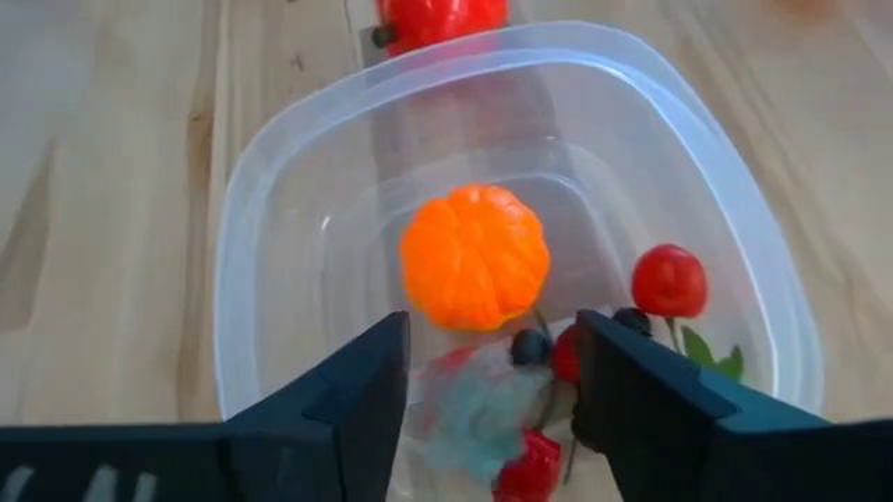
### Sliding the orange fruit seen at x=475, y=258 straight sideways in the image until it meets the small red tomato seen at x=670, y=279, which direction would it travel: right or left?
right

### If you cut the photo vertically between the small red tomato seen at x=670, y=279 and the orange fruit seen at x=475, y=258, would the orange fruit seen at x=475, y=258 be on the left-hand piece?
yes

